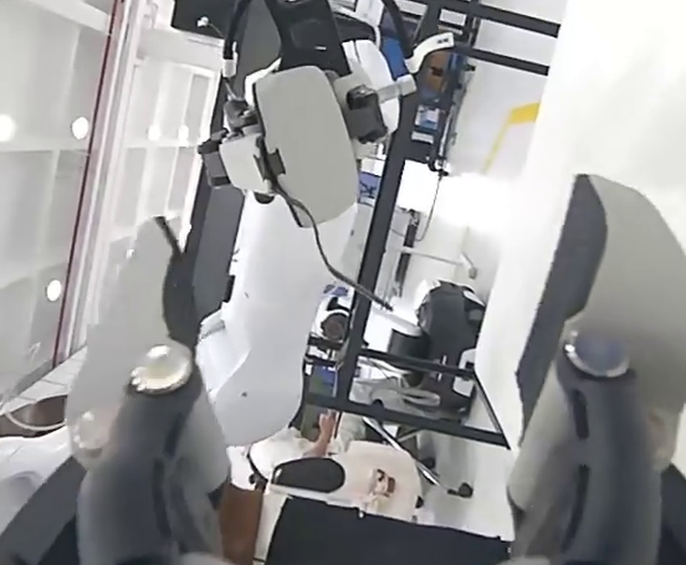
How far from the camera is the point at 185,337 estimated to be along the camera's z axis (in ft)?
0.330

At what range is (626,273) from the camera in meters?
0.087

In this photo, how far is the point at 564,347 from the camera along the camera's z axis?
8.3 cm

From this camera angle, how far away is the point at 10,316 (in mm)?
4363

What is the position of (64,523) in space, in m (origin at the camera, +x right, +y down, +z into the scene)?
(-0.035, 0.030, 0.082)

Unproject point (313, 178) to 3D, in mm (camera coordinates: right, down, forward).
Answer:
(-13, -37, 230)

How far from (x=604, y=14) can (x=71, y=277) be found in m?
4.821

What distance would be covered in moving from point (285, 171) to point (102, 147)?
4617 mm

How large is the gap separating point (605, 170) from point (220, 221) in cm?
75.4

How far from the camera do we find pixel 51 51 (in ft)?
12.348

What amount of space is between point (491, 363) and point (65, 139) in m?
4.178

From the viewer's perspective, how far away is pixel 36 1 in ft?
10.887

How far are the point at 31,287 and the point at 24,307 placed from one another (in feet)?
0.475

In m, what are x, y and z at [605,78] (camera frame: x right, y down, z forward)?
(0.235, -0.176, 0.514)

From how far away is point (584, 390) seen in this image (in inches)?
3.08

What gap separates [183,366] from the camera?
0.089 meters

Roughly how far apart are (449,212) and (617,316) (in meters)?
3.725

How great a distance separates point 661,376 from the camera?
0.263 feet
